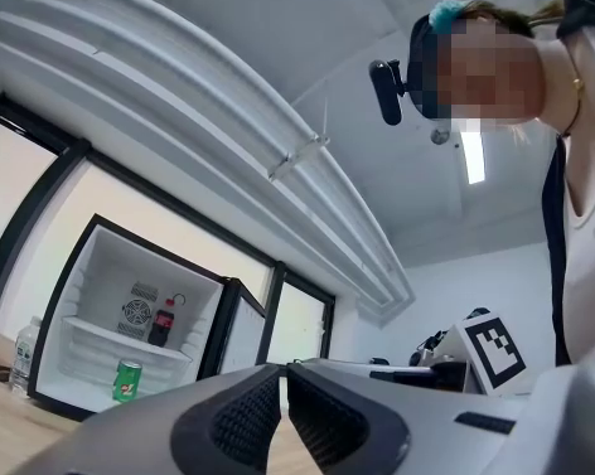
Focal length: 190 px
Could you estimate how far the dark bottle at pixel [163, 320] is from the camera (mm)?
The camera is 465mm from the dark bottle at pixel [163, 320].
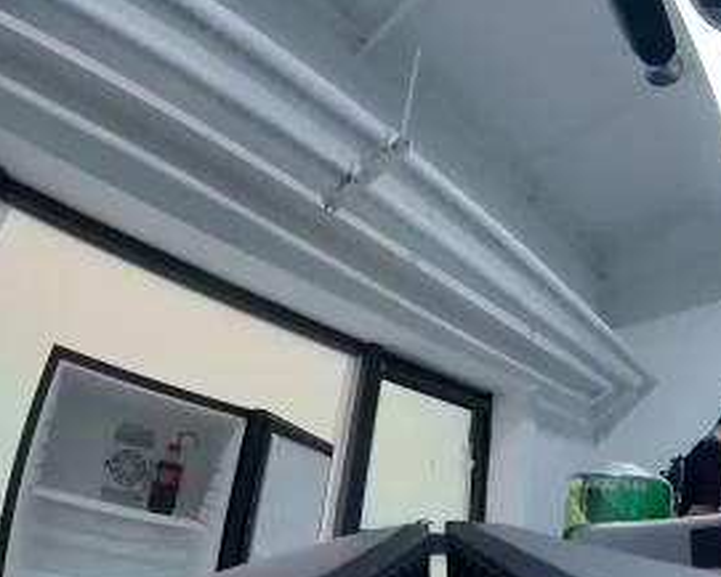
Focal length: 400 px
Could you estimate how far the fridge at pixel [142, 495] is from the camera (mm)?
The camera is 792mm from the fridge at pixel [142, 495].
